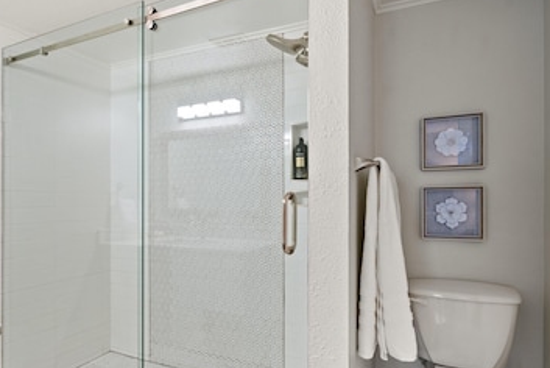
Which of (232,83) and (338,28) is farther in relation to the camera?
(232,83)

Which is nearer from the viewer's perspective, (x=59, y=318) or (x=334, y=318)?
(x=334, y=318)

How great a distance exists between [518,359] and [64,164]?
255 cm

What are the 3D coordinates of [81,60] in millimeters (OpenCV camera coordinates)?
(-1106, -701, 2152)

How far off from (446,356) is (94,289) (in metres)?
1.86

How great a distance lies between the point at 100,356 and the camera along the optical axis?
2175 millimetres

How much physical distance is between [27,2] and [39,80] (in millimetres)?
415

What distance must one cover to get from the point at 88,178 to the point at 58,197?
0.21 meters

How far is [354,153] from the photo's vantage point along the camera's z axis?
4.60ft

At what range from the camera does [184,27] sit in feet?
5.91

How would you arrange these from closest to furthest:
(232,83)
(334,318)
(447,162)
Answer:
(334,318)
(232,83)
(447,162)

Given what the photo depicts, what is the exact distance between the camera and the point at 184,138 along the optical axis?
1.86 metres

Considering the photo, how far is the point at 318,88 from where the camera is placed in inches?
50.3

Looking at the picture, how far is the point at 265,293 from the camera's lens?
1.74 m

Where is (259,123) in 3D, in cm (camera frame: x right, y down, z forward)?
(-8, -25, 170)

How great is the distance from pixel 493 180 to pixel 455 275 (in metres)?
0.50

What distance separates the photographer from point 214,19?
1751 mm

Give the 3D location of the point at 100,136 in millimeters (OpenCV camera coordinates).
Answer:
(-1014, -272, 2186)

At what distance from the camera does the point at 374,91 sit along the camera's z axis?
217 cm

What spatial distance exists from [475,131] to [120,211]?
184cm

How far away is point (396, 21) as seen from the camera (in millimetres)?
2223

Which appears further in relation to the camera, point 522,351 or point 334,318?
point 522,351

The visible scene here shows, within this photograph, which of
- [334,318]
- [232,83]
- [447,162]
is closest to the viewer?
[334,318]
